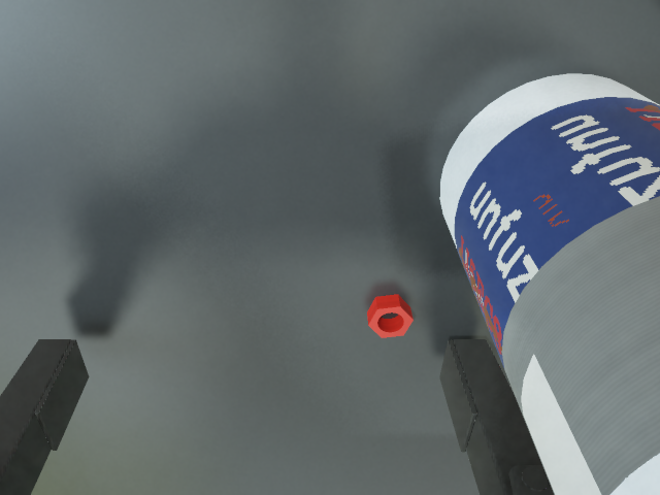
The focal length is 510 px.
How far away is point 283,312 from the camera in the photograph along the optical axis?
0.132 m

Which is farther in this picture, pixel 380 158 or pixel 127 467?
pixel 127 467

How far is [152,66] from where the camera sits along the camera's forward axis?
0.318 feet

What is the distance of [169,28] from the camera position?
93mm

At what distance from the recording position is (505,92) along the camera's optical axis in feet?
0.333

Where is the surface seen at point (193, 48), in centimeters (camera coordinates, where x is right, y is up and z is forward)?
(-2.6, 3.8, 9.5)

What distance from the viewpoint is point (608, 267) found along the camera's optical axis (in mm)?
58

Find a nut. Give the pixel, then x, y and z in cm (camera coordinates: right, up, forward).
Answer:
(390, 324), at (1.5, -2.0, 13.1)

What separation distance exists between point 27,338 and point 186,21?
0.325ft

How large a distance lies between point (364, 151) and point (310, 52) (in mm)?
23

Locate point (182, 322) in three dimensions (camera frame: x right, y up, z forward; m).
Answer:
(-0.040, -0.020, 0.133)

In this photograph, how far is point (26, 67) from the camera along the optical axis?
0.096 metres

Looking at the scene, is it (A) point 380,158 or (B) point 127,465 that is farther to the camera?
(B) point 127,465

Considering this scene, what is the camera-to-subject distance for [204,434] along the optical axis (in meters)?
0.159

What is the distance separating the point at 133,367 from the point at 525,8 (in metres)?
0.130

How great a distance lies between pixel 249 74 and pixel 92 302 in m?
0.074

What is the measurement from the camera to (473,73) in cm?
9.9
